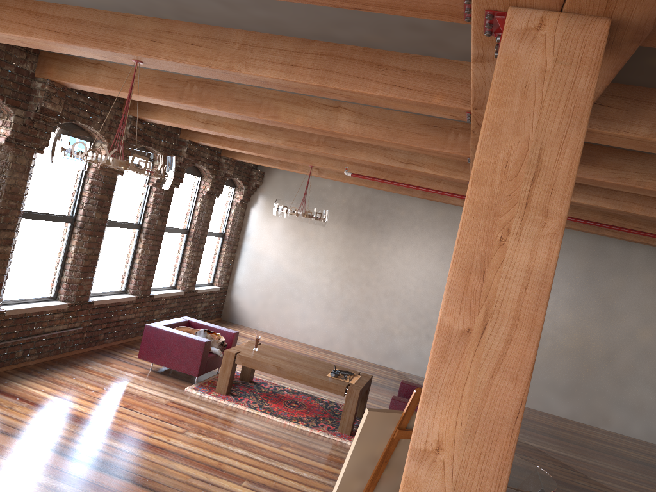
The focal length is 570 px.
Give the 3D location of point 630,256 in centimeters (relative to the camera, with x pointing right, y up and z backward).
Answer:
(525, -64, -983)

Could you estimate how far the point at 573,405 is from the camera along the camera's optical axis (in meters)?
9.89

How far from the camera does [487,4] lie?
1.74 meters

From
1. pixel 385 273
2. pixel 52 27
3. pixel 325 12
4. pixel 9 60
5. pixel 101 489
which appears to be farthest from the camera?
pixel 385 273

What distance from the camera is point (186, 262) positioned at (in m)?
9.83

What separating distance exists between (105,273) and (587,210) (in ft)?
21.0

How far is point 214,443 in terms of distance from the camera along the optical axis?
5551 millimetres

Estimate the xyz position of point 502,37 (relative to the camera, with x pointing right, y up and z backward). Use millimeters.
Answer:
(528, 551, -1716)

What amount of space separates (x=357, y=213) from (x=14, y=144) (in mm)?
6570

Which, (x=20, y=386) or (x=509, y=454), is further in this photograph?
(x=20, y=386)

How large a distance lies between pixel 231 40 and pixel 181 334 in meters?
4.57

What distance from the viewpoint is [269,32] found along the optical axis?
3.48 m

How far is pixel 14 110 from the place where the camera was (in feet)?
18.2

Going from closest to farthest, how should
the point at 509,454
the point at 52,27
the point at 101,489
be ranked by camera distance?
the point at 509,454 < the point at 52,27 < the point at 101,489

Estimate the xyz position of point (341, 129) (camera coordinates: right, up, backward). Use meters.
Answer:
(0.11, 0.77, -4.86)

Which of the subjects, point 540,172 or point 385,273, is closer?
point 540,172

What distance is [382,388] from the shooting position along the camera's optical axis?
9.08 meters

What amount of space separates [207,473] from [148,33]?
3.62 m

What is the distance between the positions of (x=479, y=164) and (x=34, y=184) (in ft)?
19.4

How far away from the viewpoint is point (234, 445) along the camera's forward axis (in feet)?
18.4

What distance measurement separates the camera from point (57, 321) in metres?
6.86

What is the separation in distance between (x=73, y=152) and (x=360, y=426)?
2.37 meters

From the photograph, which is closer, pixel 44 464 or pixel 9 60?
pixel 44 464
